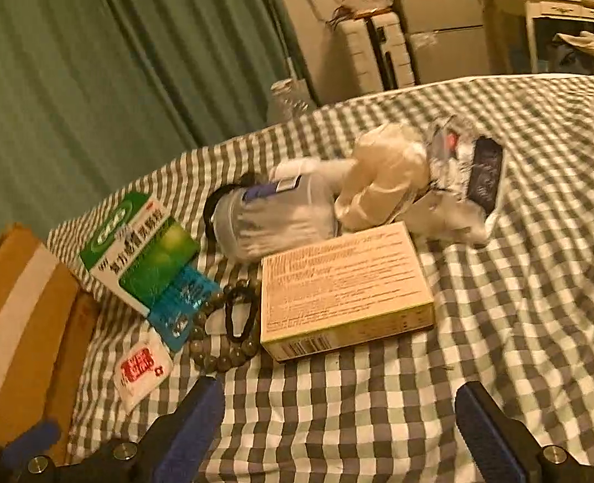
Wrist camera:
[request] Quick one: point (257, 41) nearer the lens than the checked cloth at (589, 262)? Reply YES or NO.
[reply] NO
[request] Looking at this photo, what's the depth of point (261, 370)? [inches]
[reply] Roughly 8.6 inches from the viewpoint.
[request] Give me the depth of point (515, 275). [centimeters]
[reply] Point (515, 275) sits about 19.4 centimeters away.
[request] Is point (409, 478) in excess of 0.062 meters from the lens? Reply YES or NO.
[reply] YES
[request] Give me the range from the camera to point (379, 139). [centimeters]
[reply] Looks like 24.5 centimeters.
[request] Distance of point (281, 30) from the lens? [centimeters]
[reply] 170.8 centimeters or so.
